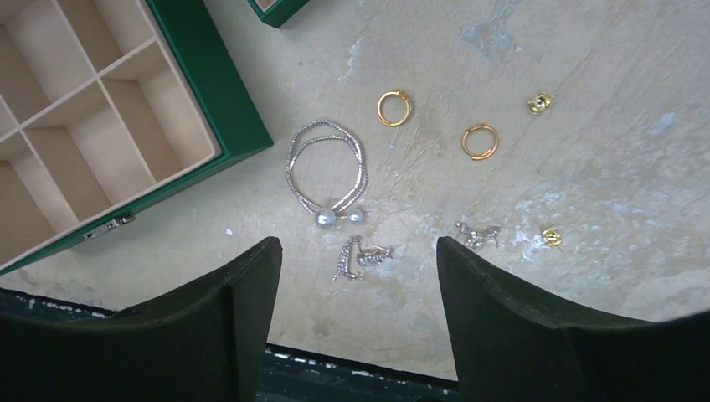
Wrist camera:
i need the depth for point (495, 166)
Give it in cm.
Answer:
Depth: 23.3 centimetres.
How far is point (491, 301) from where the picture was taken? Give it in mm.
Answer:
The camera is 87 millimetres from point (491, 301).
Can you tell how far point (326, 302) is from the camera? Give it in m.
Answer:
It's about 0.286 metres away.
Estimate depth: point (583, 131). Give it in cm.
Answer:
The depth is 21.8 centimetres.
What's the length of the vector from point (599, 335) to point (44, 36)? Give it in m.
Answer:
Looks like 0.369 metres.
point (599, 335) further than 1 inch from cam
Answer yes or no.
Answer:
yes
